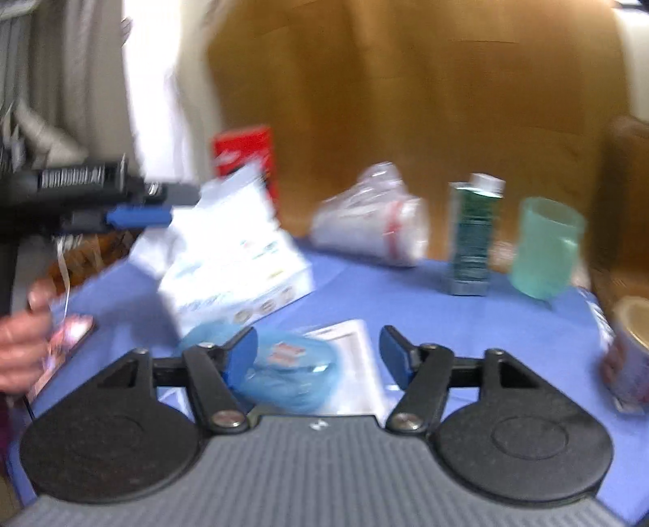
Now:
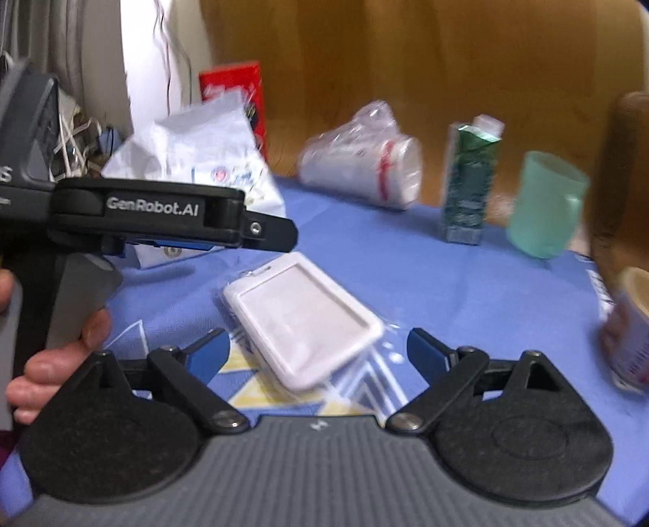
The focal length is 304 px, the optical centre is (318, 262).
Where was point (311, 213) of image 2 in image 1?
[327, 276]
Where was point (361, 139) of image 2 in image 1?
[369, 201]
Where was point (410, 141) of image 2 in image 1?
[417, 201]
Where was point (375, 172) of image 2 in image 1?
[384, 232]
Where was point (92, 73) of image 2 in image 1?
[104, 129]
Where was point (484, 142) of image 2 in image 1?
[483, 198]
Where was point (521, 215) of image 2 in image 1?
[523, 263]
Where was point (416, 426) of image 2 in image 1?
on the gripper
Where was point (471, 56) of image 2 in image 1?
[468, 111]
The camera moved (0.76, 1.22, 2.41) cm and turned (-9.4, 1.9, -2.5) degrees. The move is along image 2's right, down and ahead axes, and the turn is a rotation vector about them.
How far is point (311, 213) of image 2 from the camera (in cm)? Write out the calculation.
In image 1: (327, 276)
Lens distortion: small
Corrected for the turn = (327, 276) rotated by (9.4, -1.9, 2.5) degrees = (317, 226)
Parallax in y = 226 − 213 = 13 px
Pixels from centre = 226 − 262 = -36 px
Depth = (focal length × move down − pixels from centre × move ahead) / parallax = (304 × 1.22 − (-36) × 2.41) / 13 = (370.88 − (-86.76)) / 13 = 457.64 / 13 = 35.2 cm
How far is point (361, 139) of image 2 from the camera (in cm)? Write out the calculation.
In image 1: (369, 201)
Lens distortion: too large to triangulate
Depth by eye ≈ 35.9 cm
